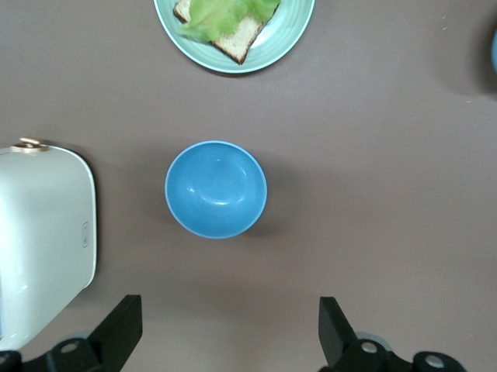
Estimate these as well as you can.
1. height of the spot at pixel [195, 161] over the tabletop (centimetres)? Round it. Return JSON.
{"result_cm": 3}
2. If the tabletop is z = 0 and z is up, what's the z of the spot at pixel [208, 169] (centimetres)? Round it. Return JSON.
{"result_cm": 2}
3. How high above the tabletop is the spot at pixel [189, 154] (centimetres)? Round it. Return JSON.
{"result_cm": 5}
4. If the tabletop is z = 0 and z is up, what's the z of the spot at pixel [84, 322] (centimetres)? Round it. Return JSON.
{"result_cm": 0}
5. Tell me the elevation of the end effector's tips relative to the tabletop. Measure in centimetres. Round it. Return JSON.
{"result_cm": 30}
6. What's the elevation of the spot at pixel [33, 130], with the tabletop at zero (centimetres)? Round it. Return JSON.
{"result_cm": 0}
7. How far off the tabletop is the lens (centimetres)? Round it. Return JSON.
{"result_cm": 44}
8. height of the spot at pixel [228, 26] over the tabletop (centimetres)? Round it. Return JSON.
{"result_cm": 3}
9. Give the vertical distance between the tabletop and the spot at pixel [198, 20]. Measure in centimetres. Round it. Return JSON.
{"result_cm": 3}
